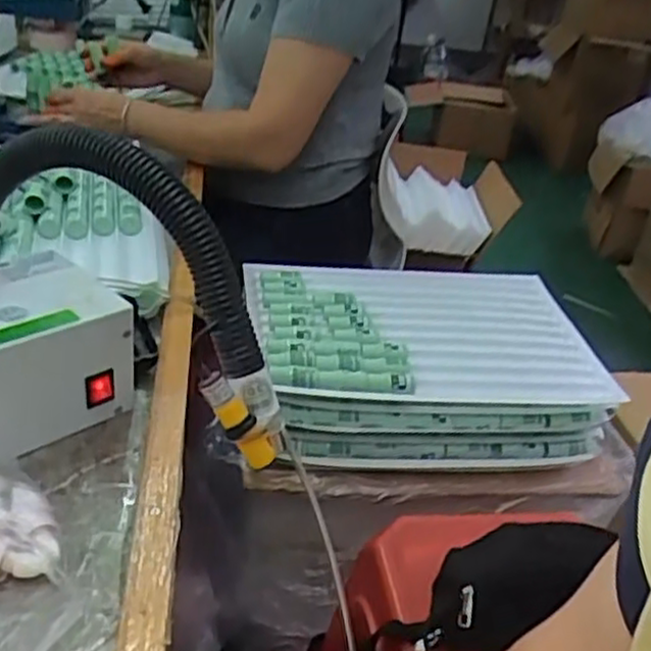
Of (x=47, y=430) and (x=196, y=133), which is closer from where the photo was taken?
(x=47, y=430)

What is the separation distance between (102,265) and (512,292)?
1.944ft

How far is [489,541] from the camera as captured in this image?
771mm

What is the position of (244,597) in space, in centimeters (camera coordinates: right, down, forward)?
(-11.1, 37.2, 101.4)

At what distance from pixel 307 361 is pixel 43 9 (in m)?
0.677

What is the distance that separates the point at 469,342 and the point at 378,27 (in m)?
0.480

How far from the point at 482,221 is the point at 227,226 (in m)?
0.893

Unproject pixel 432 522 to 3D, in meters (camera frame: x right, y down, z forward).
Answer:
(0.120, 0.223, 0.842)

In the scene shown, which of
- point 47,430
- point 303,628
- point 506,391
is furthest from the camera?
point 303,628

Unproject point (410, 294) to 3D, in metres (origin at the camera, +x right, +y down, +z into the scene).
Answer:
(0.123, -0.045, 1.090)

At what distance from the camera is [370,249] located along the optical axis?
155.4cm

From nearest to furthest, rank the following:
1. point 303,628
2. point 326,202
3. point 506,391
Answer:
point 506,391 < point 303,628 < point 326,202

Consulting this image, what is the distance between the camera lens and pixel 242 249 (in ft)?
4.473

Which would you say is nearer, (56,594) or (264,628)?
(56,594)

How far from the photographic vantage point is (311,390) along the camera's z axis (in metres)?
0.849

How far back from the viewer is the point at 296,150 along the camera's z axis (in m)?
1.146

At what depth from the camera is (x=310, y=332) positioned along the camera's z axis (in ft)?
3.044

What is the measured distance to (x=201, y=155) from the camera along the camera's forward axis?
1128mm

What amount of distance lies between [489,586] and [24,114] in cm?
94.4

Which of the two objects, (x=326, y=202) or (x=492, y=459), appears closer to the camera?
(x=492, y=459)

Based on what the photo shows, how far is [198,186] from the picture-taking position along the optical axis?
1.192 meters

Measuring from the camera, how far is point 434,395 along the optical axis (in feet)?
2.895

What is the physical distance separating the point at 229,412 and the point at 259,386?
0.032 meters
